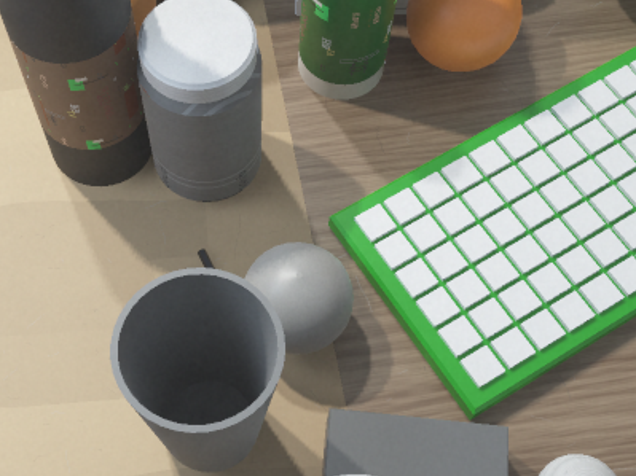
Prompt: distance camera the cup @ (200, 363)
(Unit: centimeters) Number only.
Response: 48.3

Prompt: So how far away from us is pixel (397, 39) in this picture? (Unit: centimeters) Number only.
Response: 60.8

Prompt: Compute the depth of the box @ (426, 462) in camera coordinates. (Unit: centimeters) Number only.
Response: 46.5

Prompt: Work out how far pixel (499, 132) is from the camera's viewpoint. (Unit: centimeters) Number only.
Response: 56.5

